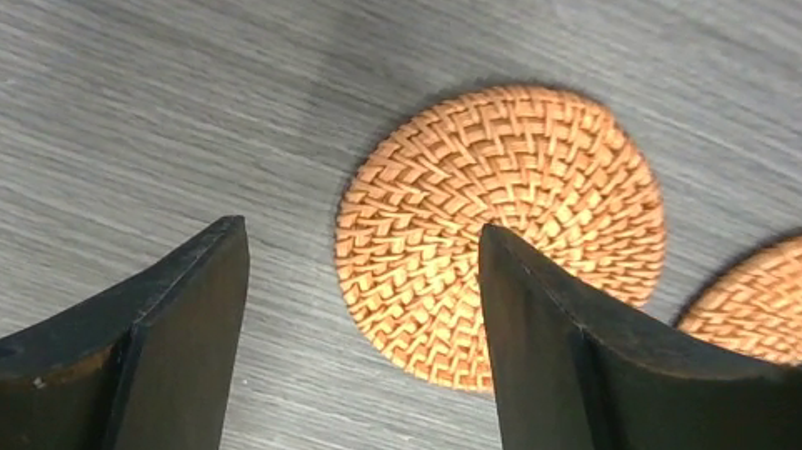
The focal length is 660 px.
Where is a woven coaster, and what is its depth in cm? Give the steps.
Location: (534, 160)
Opposite edges: (350, 312), (634, 148)
Size in pixels = √((634 − 350)² + (312 − 148)²) = 328 px
Real size ≈ 9.5 cm
Distance from the camera = focal length × real size ÷ size in pixels = 660 × 9.5 ÷ 328 = 19.1 cm
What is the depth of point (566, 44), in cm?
17.5
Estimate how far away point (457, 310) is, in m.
0.196
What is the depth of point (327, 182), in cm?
18.6
